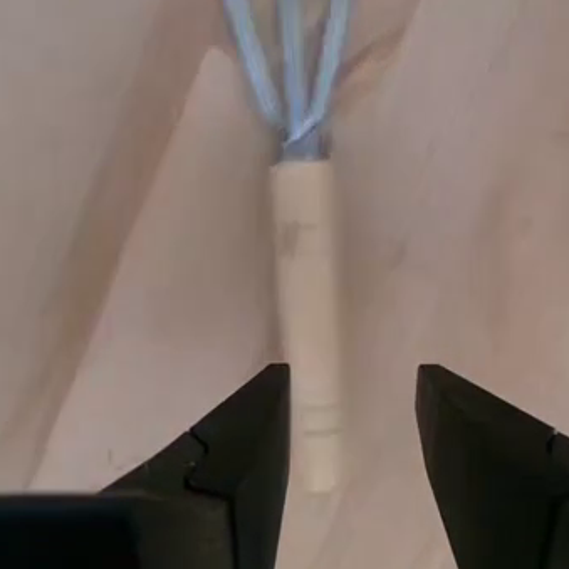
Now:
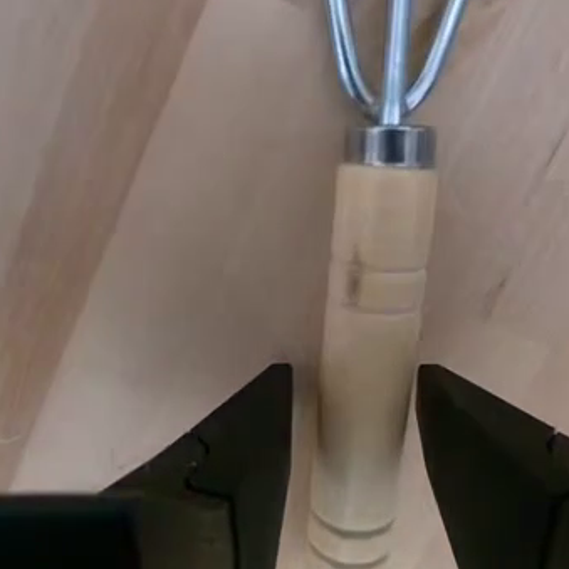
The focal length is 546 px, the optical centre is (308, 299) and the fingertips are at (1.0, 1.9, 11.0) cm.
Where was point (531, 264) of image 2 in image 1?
[420, 236]
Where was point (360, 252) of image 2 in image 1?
[290, 222]
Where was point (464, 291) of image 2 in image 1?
[375, 257]
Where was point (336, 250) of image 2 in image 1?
[276, 223]
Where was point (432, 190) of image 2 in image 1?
[330, 175]
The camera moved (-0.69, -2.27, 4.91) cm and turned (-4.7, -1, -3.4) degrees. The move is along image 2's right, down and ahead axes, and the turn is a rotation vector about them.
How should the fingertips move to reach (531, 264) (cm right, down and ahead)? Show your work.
Same point in image 1: (420, 236)
Lens distortion: small
With the camera's turn undone = (420, 236) rotated by (4.7, 1, 3.4) degrees = (436, 197)
Shift in x = 436 − 531 = -95 px
Pixels from centre = 436 − 308 = 128 px
Depth = (focal length × move right − pixels from centre × move ahead) ÷ shift = (546 × (-0.69) − 128 × 4.91) ÷ (-95) = (-376.74 − 628.48) ÷ (-95) = -1005.22 ÷ (-95) = 10.6 cm
Right of the camera = (x − centre x) × depth ÷ focal length = (531 − 308) × 10.6 ÷ 546 = 4.3 cm
Down from the camera = (y − centre y) × depth ÷ focal length = (264 − 299) × 10.6 ÷ 546 = -0.7 cm
Offset = (right, down, depth) − fingertips = (4.3, -0.7, 10.6) − (1.0, 1.9, 11.0) = (3.3, -2.6, -0.4) cm
Between the fingers? no
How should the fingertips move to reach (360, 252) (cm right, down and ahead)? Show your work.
Same point in image 1: (290, 222)
Lens distortion: small
With the camera's turn undone = (290, 222) rotated by (4.7, 1, 3.4) degrees = (305, 175)
Shift in y = 175 − 252 = -77 px
Pixels from centre = 175 − 299 = -124 px
Depth = (focal length × move down − pixels from centre × move ahead) ÷ shift = (546 × (-2.27) − (-124) × 4.91) ÷ (-77) = (-1239.42 − (-608.84)) ÷ (-77) = -630.58 ÷ (-77) = 8.2 cm
Right of the camera = (x − centre x) × depth ÷ focal length = (360 − 308) × 8.2 ÷ 546 = 0.8 cm
Down from the camera = (y − centre y) × depth ÷ focal length = (252 − 299) × 8.2 ÷ 546 = -0.7 cm
Offset = (right, down, depth) − fingertips = (0.8, -0.7, 8.2) − (1.0, 1.9, 11.0) = (-0.2, -2.6, -2.8) cm
Between the fingers? no
